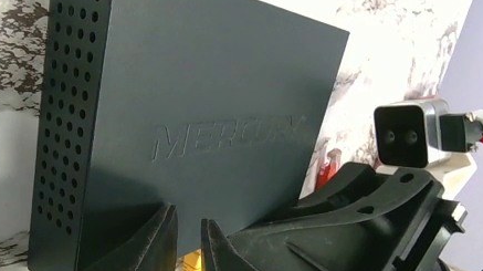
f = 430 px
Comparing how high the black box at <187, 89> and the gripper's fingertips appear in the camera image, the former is higher.
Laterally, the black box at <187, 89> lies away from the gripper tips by 0.003 m right.
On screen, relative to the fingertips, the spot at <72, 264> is lower.
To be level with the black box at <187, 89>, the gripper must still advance 0.027 m.
